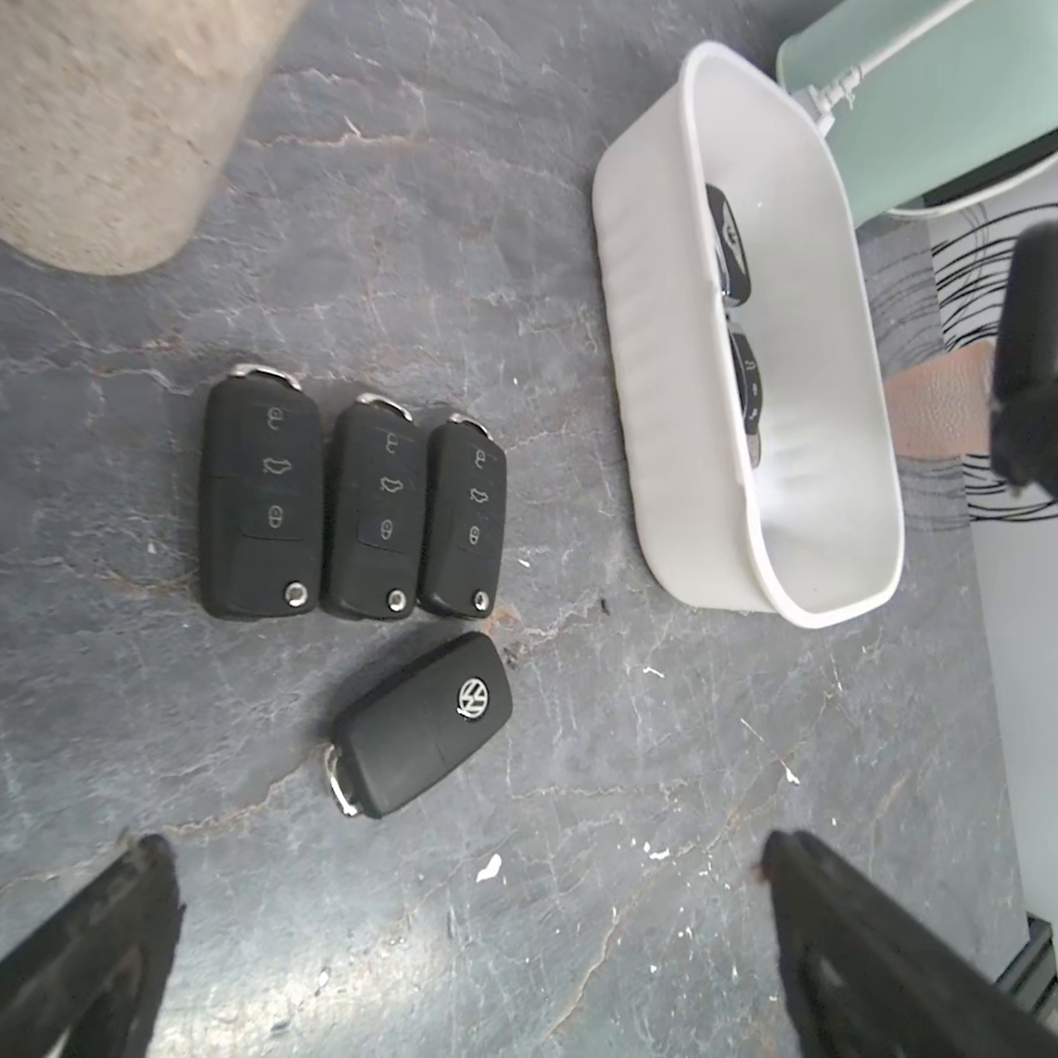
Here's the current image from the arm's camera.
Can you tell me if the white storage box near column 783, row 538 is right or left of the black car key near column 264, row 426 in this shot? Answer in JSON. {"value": "right"}
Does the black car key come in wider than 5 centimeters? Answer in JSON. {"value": false}
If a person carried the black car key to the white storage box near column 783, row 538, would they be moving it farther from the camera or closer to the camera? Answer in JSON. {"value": "farther"}
